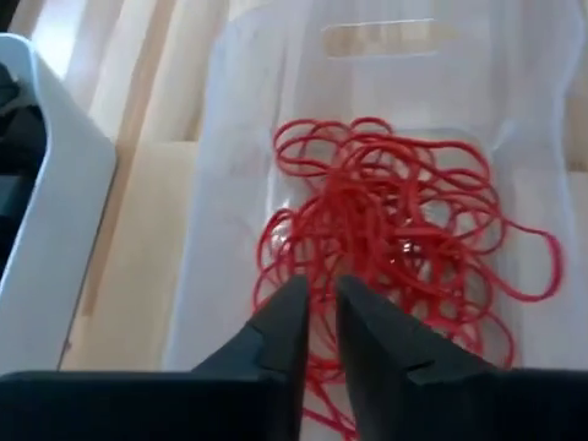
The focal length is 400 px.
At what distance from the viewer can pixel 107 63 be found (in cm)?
28.2

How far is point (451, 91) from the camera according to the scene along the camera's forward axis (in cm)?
22.9

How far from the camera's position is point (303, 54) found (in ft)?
0.838

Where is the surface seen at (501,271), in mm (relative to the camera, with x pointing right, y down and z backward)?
(100, 25, -191)

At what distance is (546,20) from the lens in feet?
0.766

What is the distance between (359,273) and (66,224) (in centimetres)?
15.4

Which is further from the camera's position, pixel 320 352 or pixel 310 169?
pixel 310 169

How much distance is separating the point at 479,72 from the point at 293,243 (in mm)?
150

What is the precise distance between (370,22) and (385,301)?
224 millimetres

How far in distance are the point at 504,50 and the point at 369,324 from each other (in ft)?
0.737

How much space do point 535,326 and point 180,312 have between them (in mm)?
174

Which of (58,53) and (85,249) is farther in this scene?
(58,53)

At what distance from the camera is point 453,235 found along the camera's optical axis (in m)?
0.184

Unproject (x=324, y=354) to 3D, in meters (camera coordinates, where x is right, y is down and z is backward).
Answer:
(0.014, 0.061, -0.180)

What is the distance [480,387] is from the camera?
0.131 feet

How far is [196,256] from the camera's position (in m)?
0.221

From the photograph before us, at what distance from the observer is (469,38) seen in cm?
23.9

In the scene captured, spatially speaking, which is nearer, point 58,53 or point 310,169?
point 310,169

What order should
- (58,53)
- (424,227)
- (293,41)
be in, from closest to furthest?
1. (424,227)
2. (293,41)
3. (58,53)

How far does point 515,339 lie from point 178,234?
0.180m

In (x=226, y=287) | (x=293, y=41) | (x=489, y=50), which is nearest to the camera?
(x=226, y=287)

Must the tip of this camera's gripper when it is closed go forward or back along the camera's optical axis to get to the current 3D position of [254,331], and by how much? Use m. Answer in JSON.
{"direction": "back", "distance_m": 0.039}

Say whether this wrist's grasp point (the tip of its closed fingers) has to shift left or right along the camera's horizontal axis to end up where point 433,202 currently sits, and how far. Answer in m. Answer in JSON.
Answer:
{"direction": "right", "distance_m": 0.062}

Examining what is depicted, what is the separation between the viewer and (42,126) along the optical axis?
20.7 centimetres

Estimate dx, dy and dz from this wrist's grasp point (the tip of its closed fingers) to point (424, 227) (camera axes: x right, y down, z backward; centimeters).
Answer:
(4.9, -1.7, -6.9)

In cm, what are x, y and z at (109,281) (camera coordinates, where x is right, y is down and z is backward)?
(-10.6, 3.5, -22.5)

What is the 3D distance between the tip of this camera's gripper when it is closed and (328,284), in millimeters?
76
